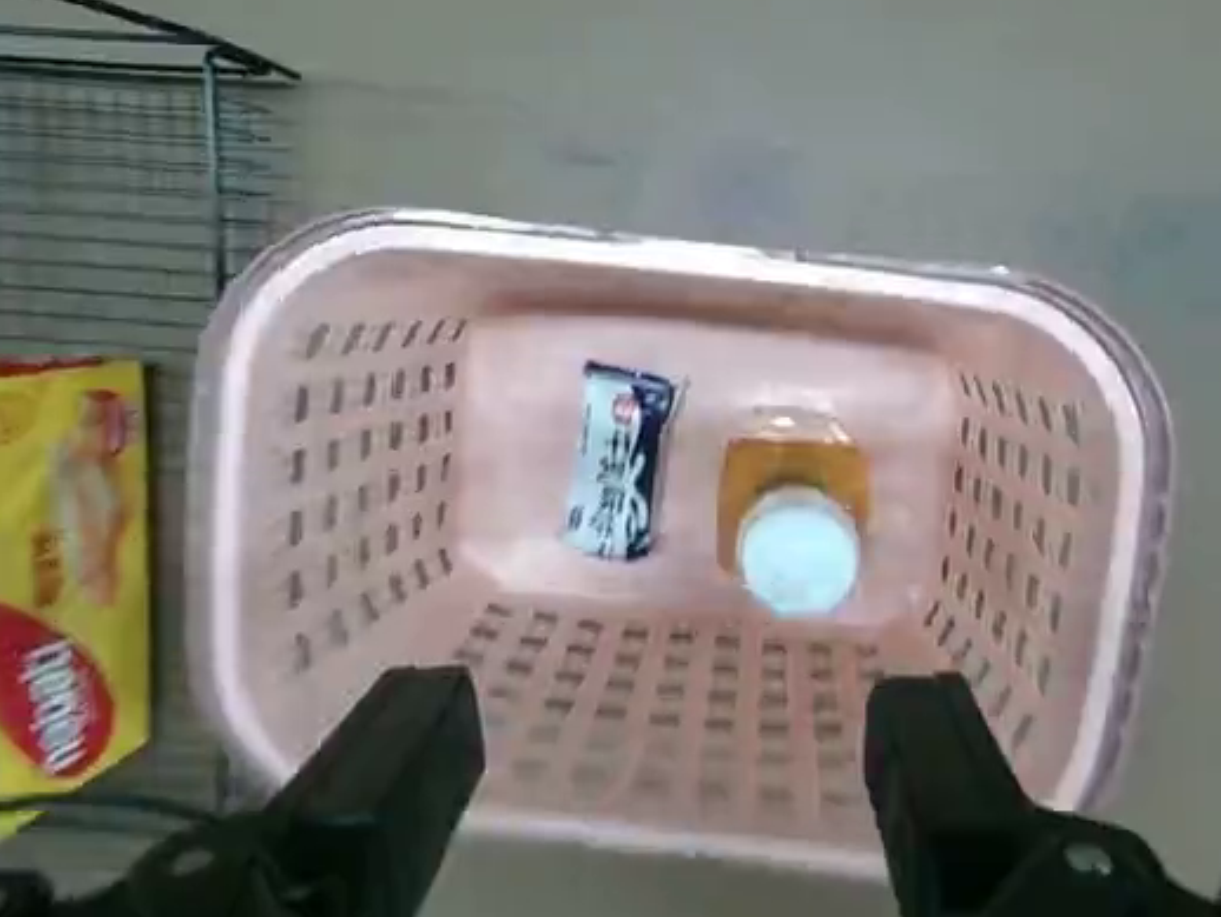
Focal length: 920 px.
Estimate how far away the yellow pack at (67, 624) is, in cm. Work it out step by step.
True span ≈ 19.6 cm
Edges: (67, 361), (67, 790)
Span in the image = 790 − 361 = 429 px
Distance = focal length × true span ÷ span in the image = 920 × 19.6 ÷ 429 = 42.0 cm
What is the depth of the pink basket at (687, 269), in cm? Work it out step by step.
True span ≈ 30.0 cm
Edges: (189, 499), (1157, 597)
Span in the image = √((1157 − 189)² + (597 − 499)²) = 973 px
Distance = focal length × true span ÷ span in the image = 920 × 30.0 ÷ 973 = 28.4 cm
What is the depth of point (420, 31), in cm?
42.9
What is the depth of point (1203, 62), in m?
0.42
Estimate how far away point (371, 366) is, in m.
0.34
